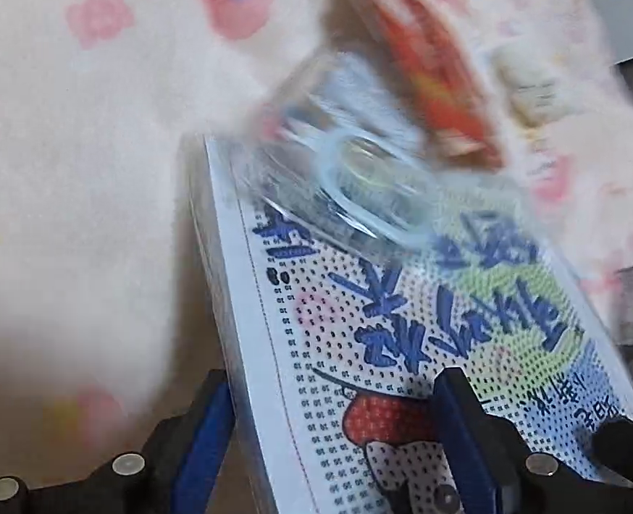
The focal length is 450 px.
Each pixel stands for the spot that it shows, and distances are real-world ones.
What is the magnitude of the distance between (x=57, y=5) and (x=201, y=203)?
3.70 inches

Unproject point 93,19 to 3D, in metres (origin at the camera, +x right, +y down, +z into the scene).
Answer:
(-0.081, -0.087, 0.132)

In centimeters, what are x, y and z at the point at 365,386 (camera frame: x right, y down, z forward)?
(1.4, 3.7, 12.4)

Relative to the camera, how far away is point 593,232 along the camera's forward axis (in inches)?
14.31

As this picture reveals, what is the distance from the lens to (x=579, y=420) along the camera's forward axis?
0.149 m

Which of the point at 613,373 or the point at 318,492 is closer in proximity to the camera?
the point at 318,492

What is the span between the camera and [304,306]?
0.429 ft

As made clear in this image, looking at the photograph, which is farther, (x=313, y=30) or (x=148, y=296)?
(x=313, y=30)

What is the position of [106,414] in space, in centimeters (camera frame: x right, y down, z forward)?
(-6.5, 4.8, 12.2)

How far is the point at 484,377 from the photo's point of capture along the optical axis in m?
0.143

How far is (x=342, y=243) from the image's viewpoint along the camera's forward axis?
0.152 metres

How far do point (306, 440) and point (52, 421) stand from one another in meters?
0.077

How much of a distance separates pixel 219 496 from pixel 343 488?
5.9 centimetres

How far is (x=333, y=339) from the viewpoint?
0.422 ft

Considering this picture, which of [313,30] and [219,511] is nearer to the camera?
[219,511]

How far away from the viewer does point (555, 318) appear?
180 millimetres

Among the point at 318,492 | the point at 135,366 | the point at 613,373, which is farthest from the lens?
the point at 613,373

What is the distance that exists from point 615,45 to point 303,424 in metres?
1.983

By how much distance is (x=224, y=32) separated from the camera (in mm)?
174

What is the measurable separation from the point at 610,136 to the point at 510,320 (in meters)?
0.381

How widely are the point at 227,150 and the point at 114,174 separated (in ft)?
0.132

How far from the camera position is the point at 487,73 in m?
0.354

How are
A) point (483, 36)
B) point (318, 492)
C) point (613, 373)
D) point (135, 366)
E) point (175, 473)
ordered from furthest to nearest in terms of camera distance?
point (483, 36) → point (613, 373) → point (135, 366) → point (318, 492) → point (175, 473)
